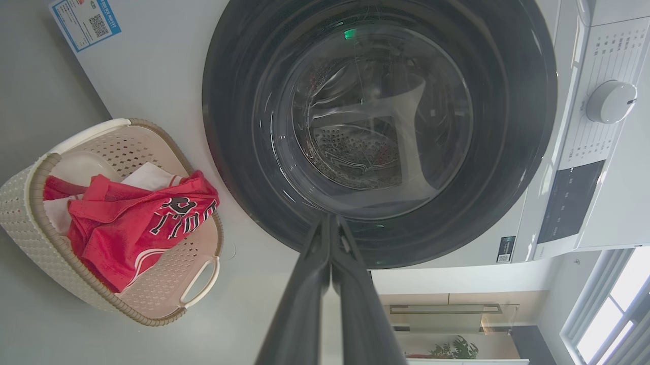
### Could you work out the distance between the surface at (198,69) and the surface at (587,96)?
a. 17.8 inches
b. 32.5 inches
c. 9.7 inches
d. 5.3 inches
a

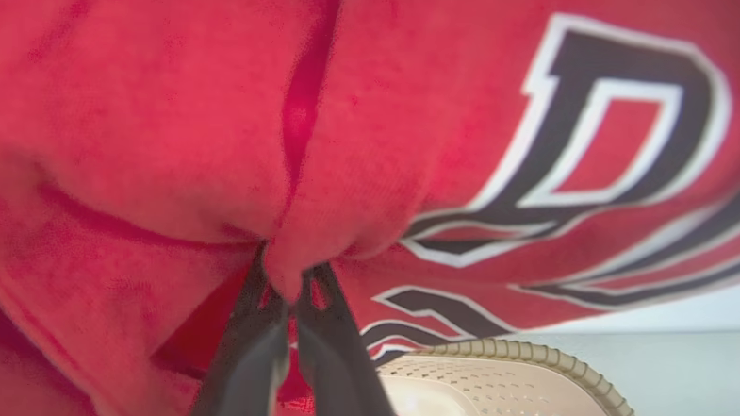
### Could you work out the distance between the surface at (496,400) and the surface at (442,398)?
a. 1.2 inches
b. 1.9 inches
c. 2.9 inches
b

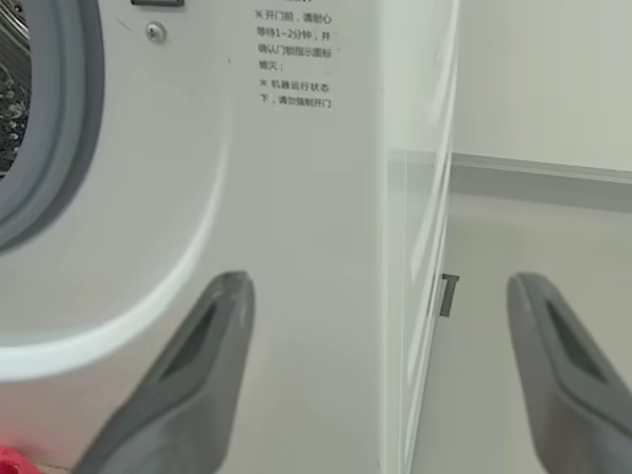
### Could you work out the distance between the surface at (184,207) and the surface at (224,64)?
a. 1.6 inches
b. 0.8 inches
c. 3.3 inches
c

